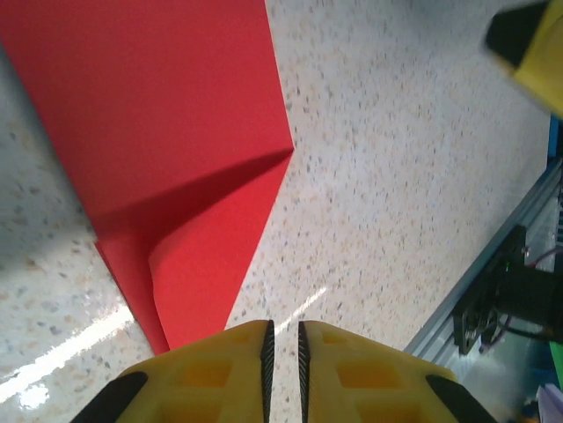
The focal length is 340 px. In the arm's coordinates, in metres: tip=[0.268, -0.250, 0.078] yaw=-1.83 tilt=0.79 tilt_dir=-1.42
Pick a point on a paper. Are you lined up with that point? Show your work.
Paper: at (177, 132)
Spot straight below the gripper: (176, 270)
Gap right in the image: about 0.003 m
Gap up in the image: about 0.057 m
Image right, in the arm's axes = (cos(yaw), sin(yaw)) = (cos(-1.83), sin(-1.83)) = (-0.256, -0.967)
Image up, in the arm's axes = (-sin(yaw), cos(yaw)) = (0.967, -0.256)
Move = gap right * image right + gap up * image up = 0.003 * (-0.256, -0.967) + 0.057 * (0.967, -0.256) = (0.054, -0.017) m
Target = tip + move = (0.268, -0.250) + (0.054, -0.017) = (0.322, -0.267) m
Distance to move = sqrt(0.054^2 + (-0.017)^2) = 0.057 m
Lined up (within 0.02 m)? 0.057 >= 0.02, so no
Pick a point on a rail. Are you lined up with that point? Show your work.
Rail: at (431, 333)
Spot straight below the gripper: (176, 270)
Gap right in the image: about 0.252 m
Gap up in the image: about -0.129 m
Image right, in the arm's axes = (cos(yaw), sin(yaw)) = (cos(-1.83), sin(-1.83)) = (-0.256, -0.967)
Image up, in the arm's axes = (-sin(yaw), cos(yaw)) = (0.967, -0.256)
Move = gap right * image right + gap up * image up = 0.252 * (-0.256, -0.967) + (-0.129) * (0.967, -0.256) = (-0.189, -0.211) m
Target = tip + move = (0.268, -0.250) + (-0.189, -0.211) = (0.079, -0.461) m
Distance to move = sqrt((-0.189)^2 + (-0.211)^2) = 0.283 m
Lined up (within 0.02 m)? 0.283 >= 0.02, so no
